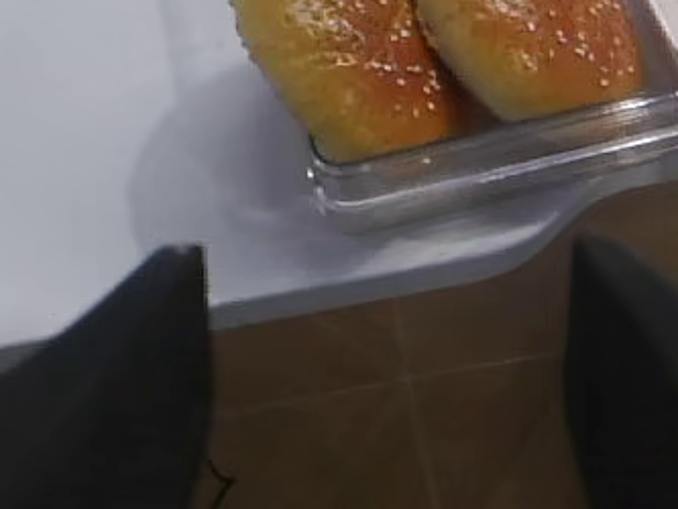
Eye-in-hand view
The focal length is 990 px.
Camera-to-point (611, 507) range? No need to be exact.
I'd estimate 108 mm.
Camera-to-point (53, 108) range? No need to be exact.
I'd estimate 353 mm.
Camera-to-point (115, 489) range? No need to be exact.
I'd estimate 89 mm.
